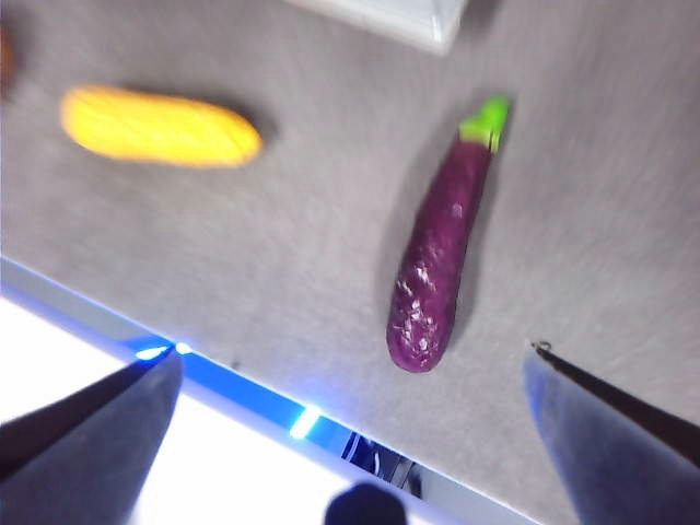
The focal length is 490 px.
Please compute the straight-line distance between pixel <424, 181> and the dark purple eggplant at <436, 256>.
Approximately 0.057 metres.

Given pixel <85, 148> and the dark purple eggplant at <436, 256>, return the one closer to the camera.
Looks like the dark purple eggplant at <436, 256>.

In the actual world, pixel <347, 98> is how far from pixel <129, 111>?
It's about 0.139 metres.

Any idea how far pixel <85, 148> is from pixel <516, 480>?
0.378 metres

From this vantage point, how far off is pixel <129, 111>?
Depth: 0.317 metres.

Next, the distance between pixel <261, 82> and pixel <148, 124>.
roughly 0.079 metres

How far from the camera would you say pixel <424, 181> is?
Close to 0.318 metres.

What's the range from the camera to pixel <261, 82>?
Around 0.334 metres.

